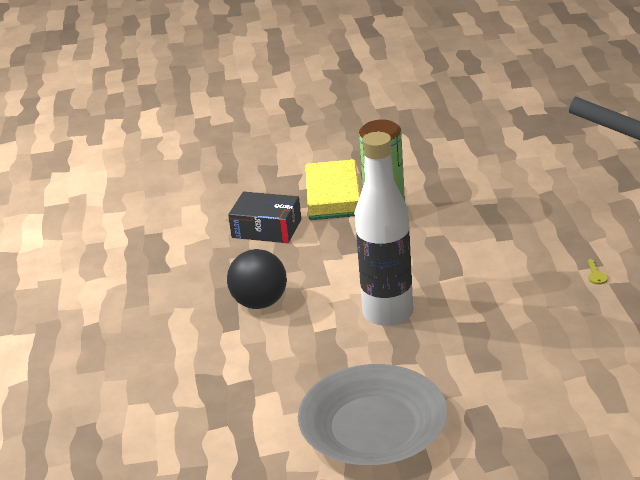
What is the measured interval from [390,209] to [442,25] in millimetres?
837

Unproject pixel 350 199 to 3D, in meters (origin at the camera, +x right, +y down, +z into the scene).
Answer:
(0.040, -0.053, 1.599)

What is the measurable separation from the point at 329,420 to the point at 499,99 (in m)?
0.746

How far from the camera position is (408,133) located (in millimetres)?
1786

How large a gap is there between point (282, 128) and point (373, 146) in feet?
1.800

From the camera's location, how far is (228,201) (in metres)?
1.671

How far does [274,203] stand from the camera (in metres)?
1.585

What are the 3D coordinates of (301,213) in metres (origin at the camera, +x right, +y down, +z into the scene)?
(-0.025, -0.035, 1.630)

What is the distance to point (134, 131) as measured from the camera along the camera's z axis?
1.863 metres

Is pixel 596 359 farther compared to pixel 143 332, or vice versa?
pixel 143 332

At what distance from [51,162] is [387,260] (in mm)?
661

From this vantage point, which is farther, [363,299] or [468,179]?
[468,179]

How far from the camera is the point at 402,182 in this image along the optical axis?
1561mm

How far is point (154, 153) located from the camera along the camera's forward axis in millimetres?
1800

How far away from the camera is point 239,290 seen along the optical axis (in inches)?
56.03

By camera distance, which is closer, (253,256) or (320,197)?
(253,256)

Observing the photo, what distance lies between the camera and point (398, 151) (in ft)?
5.019
